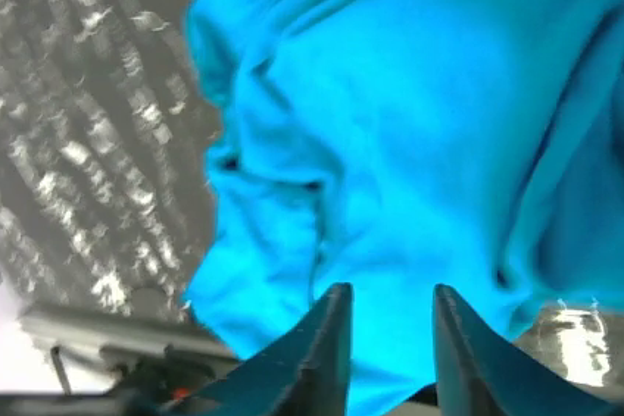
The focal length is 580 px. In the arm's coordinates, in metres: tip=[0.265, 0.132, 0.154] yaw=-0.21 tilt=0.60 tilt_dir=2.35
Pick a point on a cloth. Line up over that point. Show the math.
Cloth: at (436, 128)
Where the gripper would land: (493, 184)
Error right in the picture ≈ -0.026 m
Error up in the picture ≈ 0.013 m
Picture right, in the arm's axes = (cos(yaw), sin(yaw)) = (cos(-0.21), sin(-0.21)) = (0.978, -0.208)
Picture up, in the arm's axes = (-sin(yaw), cos(yaw)) = (0.208, 0.978)
Move = error right * picture right + error up * picture up = -0.026 * (0.978, -0.208) + 0.013 * (0.208, 0.978) = (-0.023, 0.018) m
Goal = tip + move = (0.265, 0.132) + (-0.023, 0.018) = (0.242, 0.150) m
Length of the move = sqrt((-0.023)^2 + 0.018^2) = 0.029 m
Lined up to begin with (within 0.02 m)? 0.029 >= 0.02, so no
